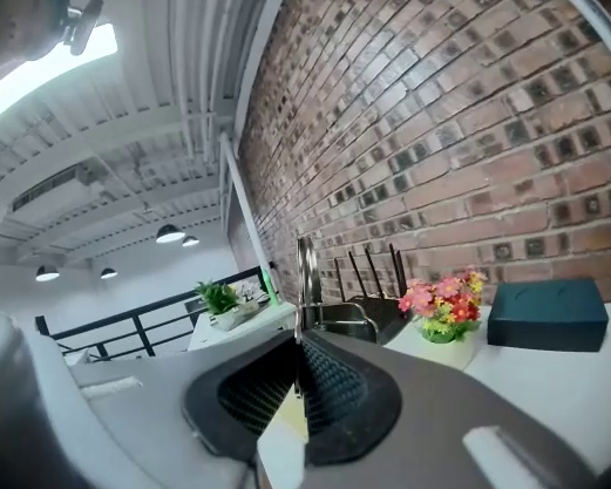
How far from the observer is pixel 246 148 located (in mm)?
1545

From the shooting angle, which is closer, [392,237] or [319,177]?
[392,237]

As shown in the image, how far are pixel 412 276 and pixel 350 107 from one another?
2.044 ft

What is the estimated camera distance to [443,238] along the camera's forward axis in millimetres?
418

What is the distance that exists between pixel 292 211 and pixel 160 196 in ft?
10.128

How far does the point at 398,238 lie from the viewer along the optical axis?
552 millimetres

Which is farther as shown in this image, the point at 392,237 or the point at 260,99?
the point at 260,99

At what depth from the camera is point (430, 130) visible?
35.4 cm

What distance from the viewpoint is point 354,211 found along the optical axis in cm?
68.8

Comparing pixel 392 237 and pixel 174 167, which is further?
pixel 174 167

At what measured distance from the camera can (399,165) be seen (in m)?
0.469

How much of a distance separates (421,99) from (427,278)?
514 mm

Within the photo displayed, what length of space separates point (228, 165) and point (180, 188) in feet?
4.346

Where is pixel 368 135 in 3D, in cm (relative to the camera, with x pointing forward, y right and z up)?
(51.7, 21.0, 36.1)

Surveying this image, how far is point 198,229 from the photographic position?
4398 millimetres

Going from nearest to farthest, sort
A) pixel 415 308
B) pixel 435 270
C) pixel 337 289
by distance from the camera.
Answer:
pixel 415 308 < pixel 435 270 < pixel 337 289

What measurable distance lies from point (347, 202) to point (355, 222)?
89mm

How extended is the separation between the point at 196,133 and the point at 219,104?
0.457m

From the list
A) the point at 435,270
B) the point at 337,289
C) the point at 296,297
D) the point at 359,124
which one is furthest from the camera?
the point at 296,297

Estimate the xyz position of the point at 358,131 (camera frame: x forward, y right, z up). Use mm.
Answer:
(544, 184, 391)

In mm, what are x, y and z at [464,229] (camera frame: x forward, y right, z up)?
(362, 404, 40)

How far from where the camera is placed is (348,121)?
1.827 ft

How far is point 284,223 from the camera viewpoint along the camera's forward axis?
1.316 meters
